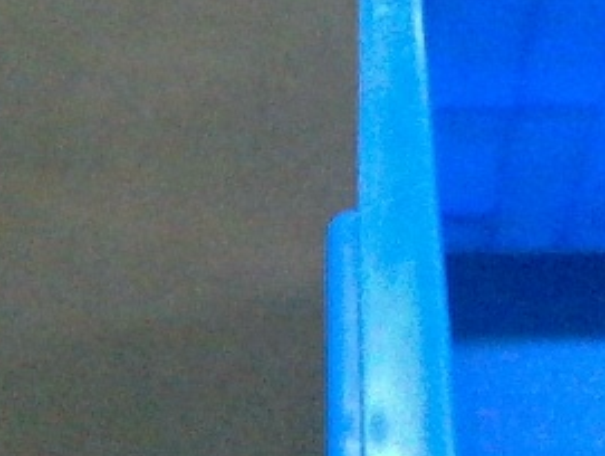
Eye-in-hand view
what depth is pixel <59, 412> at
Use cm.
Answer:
about 33.4 cm
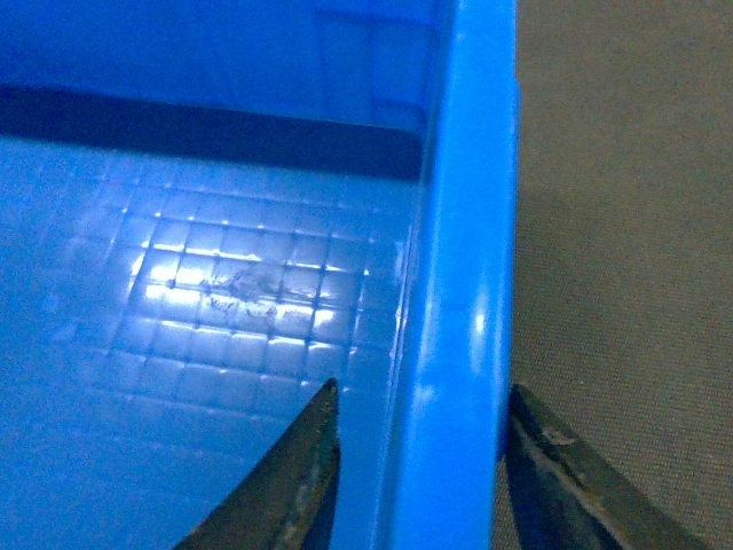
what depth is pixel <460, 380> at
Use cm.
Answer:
about 7.8 cm
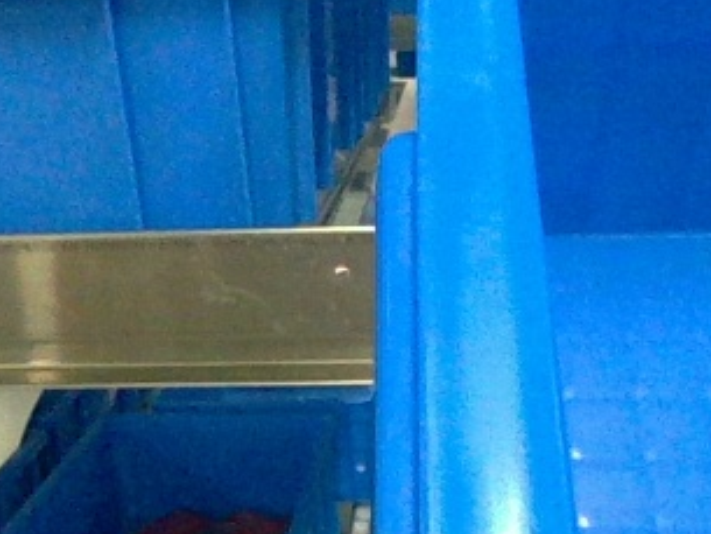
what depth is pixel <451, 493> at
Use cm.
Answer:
about 9.5 cm
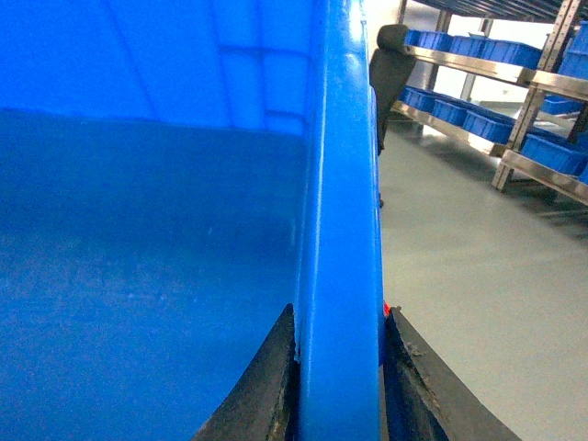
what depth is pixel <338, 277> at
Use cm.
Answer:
about 8.1 cm
